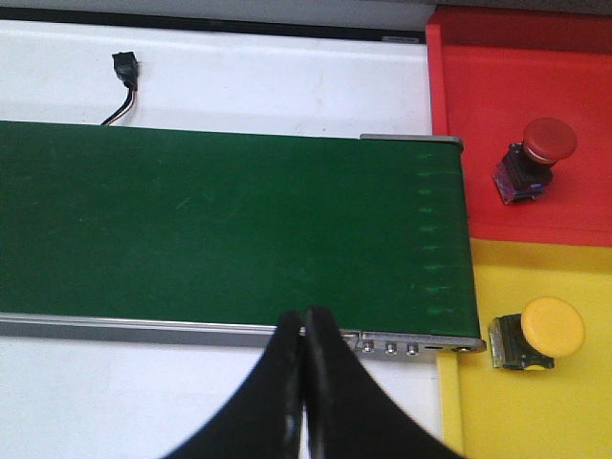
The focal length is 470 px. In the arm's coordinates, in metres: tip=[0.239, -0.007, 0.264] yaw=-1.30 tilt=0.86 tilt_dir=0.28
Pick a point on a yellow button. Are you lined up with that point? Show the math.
Yellow button: pixel (553, 325)
Where the gripper would land if it went straight down: (319, 433)
Gap right in the image ≈ 0.147 m
Gap up in the image ≈ 0.054 m
Image right, in the arm's axes = (cos(yaw), sin(yaw)) = (cos(-1.30), sin(-1.30)) = (0.267, -0.964)
Image up, in the arm's axes = (-sin(yaw), cos(yaw)) = (0.964, 0.267)
Move = gap right × image right + gap up × image up = 0.147 × (0.267, -0.964) + 0.054 × (0.964, 0.267) = (0.091, -0.127) m
New position = tip + move = (0.239, -0.007) + (0.091, -0.127) = (0.330, -0.134) m
Length of the move = √(0.091² + (-0.127)²) = 0.156 m
Lined up (within 0.02 m)? 0.156 ≥ 0.02, so no
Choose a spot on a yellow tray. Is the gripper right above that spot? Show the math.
Yellow tray: pixel (500, 413)
Where the gripper would land if it went straight down: (319, 433)
Gap right in the image ≈ 0.131 m
Gap up in the image ≈ 0.011 m
Image right, in the arm's axes = (cos(yaw), sin(yaw)) = (cos(-1.30), sin(-1.30)) = (0.267, -0.964)
Image up, in the arm's axes = (-sin(yaw), cos(yaw)) = (0.964, 0.267)
Move = gap right × image right + gap up × image up = 0.131 × (0.267, -0.964) + 0.011 × (0.964, 0.267) = (0.046, -0.123) m
New position = tip + move = (0.239, -0.007) + (0.046, -0.123) = (0.285, -0.130) m
Length of the move = √(0.046² + (-0.123)²) = 0.131 m
Lined up (within 0.02 m)? 0.131 ≥ 0.02, so no
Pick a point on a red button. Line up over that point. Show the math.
Red button: pixel (549, 139)
Where the gripper would land if it went straight down: (319, 433)
Gap right in the image ≈ 0.178 m
Gap up in the image ≈ 0.192 m
Image right, in the arm's axes = (cos(yaw), sin(yaw)) = (cos(-1.30), sin(-1.30)) = (0.267, -0.964)
Image up, in the arm's axes = (-sin(yaw), cos(yaw)) = (0.964, 0.267)
Move = gap right × image right + gap up × image up = 0.178 × (0.267, -0.964) + 0.192 × (0.964, 0.267) = (0.233, -0.120) m
New position = tip + move = (0.239, -0.007) + (0.233, -0.120) = (0.472, -0.127) m
Length of the move = √(0.233² + (-0.120)²) = 0.262 m
Lined up before moving (within 0.02 m)? 0.262 ≥ 0.02, so no
